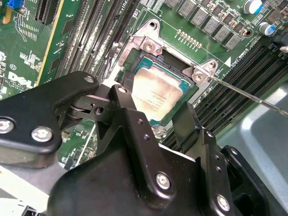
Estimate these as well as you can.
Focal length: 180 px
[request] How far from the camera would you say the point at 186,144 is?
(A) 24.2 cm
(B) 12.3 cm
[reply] B
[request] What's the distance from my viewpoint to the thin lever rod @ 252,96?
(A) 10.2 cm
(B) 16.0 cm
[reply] A
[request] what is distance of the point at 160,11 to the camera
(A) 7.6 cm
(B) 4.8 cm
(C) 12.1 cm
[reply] C
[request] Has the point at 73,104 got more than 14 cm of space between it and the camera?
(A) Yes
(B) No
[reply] B
